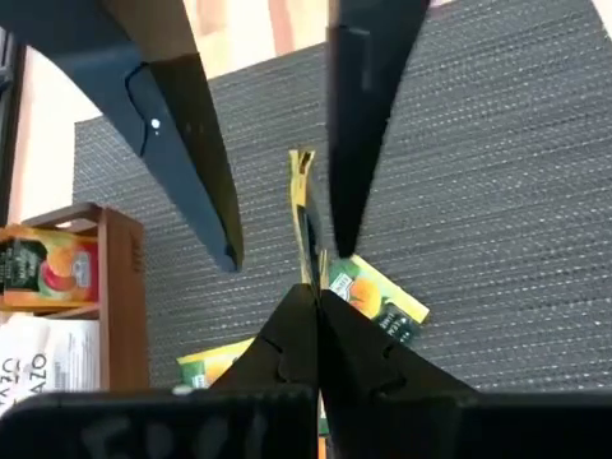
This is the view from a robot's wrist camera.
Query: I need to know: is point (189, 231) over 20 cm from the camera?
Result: yes
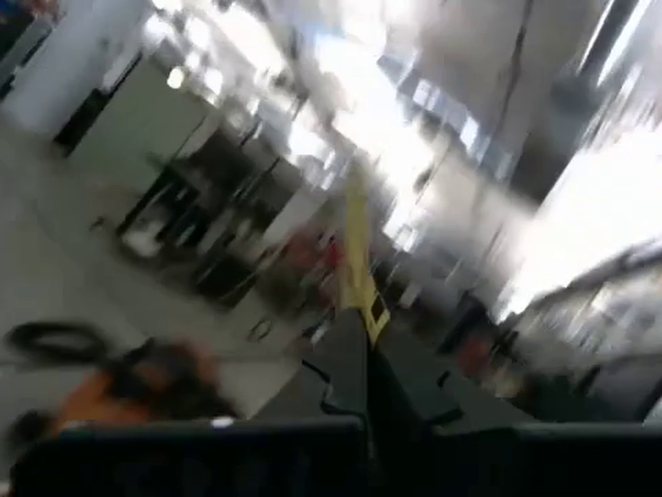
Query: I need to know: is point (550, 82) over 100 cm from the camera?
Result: yes
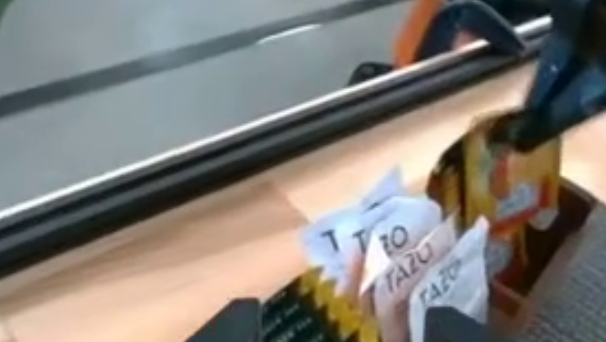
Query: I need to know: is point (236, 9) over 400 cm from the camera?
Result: no
